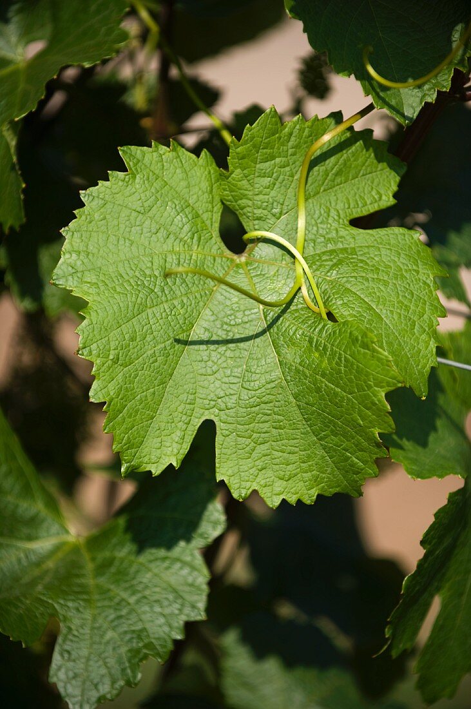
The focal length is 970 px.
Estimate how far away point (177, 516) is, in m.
0.408
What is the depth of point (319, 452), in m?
0.350
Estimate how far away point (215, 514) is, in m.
0.407
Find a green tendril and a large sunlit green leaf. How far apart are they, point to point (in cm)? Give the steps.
Green tendril: at (301, 193), depth ≈ 35.8 cm
Large sunlit green leaf: at (244, 345), depth ≈ 35.7 cm
Gap across the image ≈ 6.0 cm
Depth gap = 35.8 - 35.7 = 0.1 cm
Straight-line distance = √(gap across the image² + depth gap²) = √(6.0² + 0.1²) = 6.0 cm
